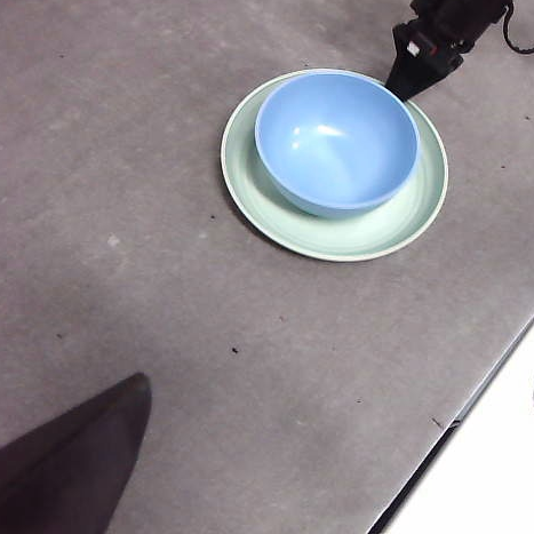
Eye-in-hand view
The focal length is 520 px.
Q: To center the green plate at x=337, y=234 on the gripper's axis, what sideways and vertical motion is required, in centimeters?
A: Left by 0.7 centimeters / down by 6.3 centimeters.
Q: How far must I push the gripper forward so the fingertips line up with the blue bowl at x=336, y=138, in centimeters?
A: 40.4 centimeters.
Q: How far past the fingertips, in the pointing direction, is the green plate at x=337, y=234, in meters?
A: 0.316 meters.
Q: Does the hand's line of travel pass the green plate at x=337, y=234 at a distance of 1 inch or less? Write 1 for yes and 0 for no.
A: 0
